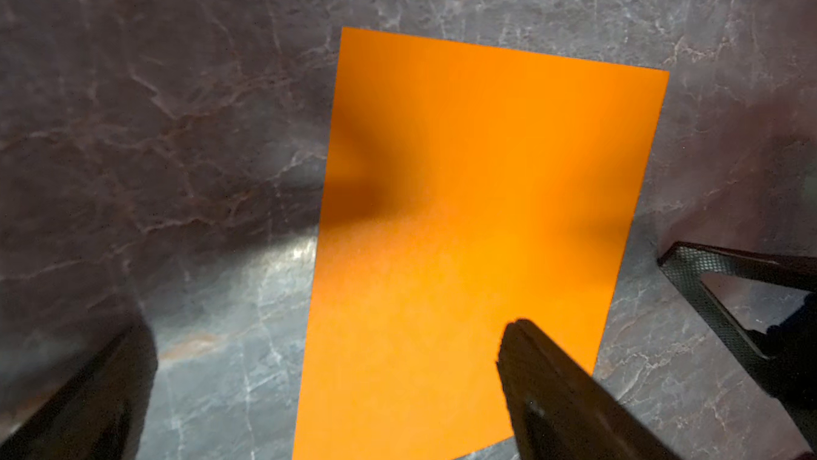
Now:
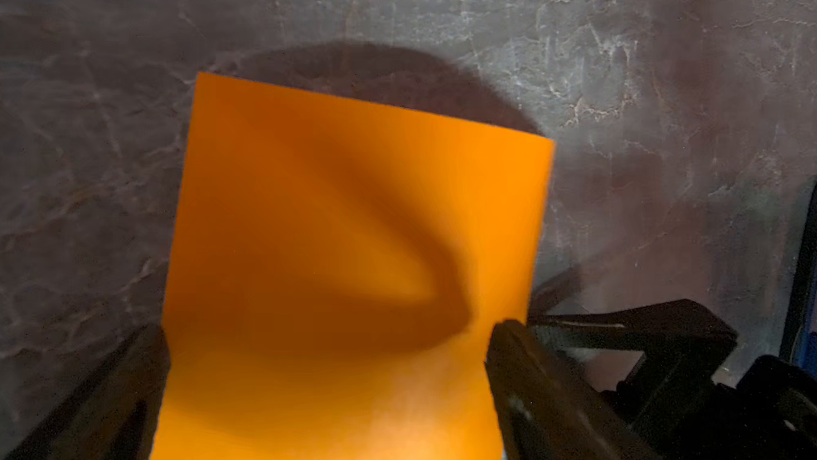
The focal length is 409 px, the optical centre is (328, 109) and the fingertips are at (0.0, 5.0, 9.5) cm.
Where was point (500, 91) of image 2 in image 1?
[611, 22]
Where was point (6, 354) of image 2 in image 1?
[182, 223]
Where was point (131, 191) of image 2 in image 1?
[286, 86]
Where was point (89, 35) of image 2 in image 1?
out of view
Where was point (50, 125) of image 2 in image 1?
[225, 16]
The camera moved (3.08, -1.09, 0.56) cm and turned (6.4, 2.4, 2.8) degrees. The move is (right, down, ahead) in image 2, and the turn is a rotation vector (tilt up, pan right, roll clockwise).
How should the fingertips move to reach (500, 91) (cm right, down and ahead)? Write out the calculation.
Same point in image 1: (611, 22)
Lens distortion: small
Without the rotation = (611, 22) rotated by (-6.4, -2.4, -2.8) degrees = (578, 58)
Shift in x = 578 − 500 = 78 px
Pixels from centre = 578 − 328 = 250 px
Depth = (focal length × move right − pixels from centre × move ahead) / shift = (409 × 3.08 − 250 × 0.56) / 78 = (1259.72 − 140) / 78 = 1119.72 / 78 = 14.4 cm
Right of the camera = (x − centre x) × depth / focal length = (500 − 328) × 14.4 / 409 = 6.1 cm
Down from the camera = (y − centre y) × depth / focal length = (91 − 109) × 14.4 / 409 = -0.6 cm
From the fingertips = (right, down, depth) − fingertips = (6.1, -0.6, 14.4) − (0.0, 5.0, 9.5) = (6.1, -5.6, 4.9) cm
Between the fingers? no
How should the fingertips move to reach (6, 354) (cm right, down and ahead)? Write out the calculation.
Same point in image 1: (182, 223)
Lens distortion: small
Without the rotation = (182, 223) rotated by (-6.4, -2.4, -2.8) degrees = (163, 284)
Shift in x = 163 − 6 = 157 px
Pixels from centre = 163 − 328 = -165 px
Depth = (focal length × move right − pixels from centre × move ahead) / shift = (409 × 3.08 − (-165) × 0.56) / 157 = (1259.72 − (-92.4)) / 157 = 1352.12 / 157 = 8.6 cm
Right of the camera ≈ -6.8 cm
Down from the camera ≈ 4.8 cm
From the fingertips = (right, down, depth) − fingertips = (-6.8, 4.8, 8.6) − (0.0, 5.0, 9.5) = (-6.8, -0.2, -0.9) cm
Between the fingers? no
